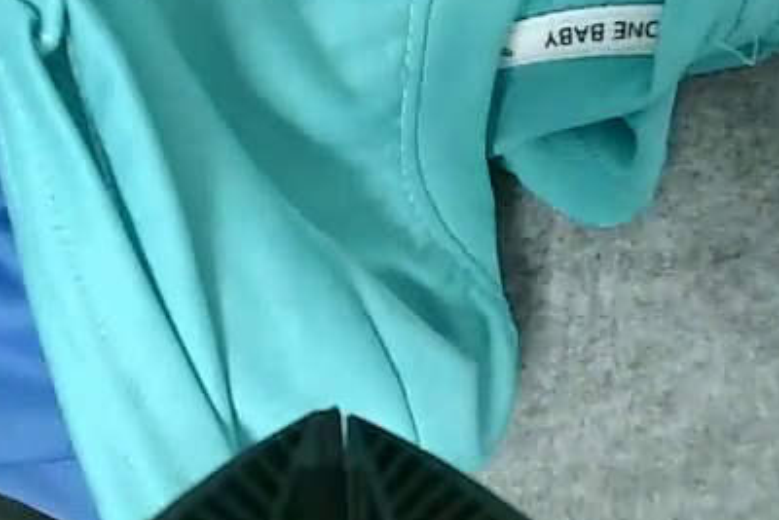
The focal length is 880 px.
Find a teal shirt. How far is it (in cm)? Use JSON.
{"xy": [244, 20], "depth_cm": 14.8}
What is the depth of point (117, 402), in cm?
15.6
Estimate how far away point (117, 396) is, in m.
0.155
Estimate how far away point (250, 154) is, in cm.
15.7
